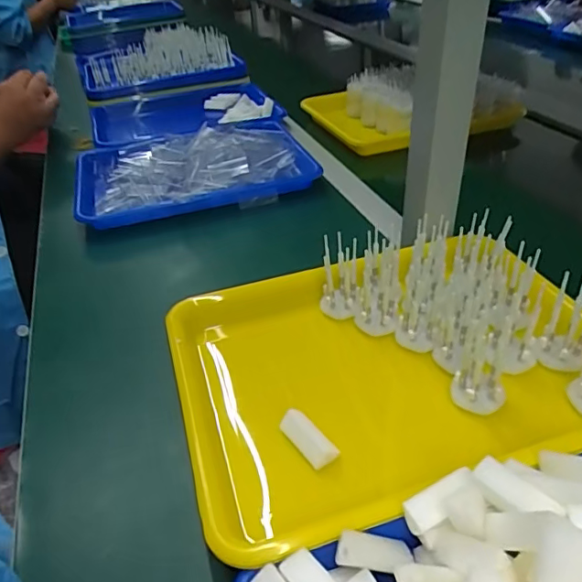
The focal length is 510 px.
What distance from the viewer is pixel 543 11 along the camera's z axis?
58.75 inches

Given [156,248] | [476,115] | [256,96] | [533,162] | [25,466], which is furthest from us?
[533,162]

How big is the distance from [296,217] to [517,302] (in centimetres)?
31.3

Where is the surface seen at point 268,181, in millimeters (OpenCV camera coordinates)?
(-30, -147, 688)

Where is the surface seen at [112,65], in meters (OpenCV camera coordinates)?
(-0.427, -0.539, 1.220)

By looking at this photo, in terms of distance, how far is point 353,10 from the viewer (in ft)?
6.24

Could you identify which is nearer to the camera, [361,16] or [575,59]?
[575,59]

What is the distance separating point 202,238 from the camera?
640 mm

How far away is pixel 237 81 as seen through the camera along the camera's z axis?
105.0cm

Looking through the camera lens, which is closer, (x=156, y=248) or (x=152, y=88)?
(x=156, y=248)

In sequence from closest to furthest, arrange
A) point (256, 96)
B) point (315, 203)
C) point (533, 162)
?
1. point (315, 203)
2. point (256, 96)
3. point (533, 162)

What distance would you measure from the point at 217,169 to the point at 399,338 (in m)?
0.38

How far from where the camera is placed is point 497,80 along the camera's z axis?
0.88m

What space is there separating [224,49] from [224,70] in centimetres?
13.0

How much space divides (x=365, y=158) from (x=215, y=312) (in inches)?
18.87

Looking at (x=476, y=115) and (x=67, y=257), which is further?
(x=476, y=115)

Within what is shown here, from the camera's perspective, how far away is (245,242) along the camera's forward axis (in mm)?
631

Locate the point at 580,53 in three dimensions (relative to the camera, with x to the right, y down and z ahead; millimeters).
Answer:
(743, -609, 1310)

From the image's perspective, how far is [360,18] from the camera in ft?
6.36

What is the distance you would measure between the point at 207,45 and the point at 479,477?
124.9 centimetres

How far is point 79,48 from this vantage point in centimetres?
172.4

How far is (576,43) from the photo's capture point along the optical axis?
4.151 feet

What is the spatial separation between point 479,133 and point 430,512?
0.76 m
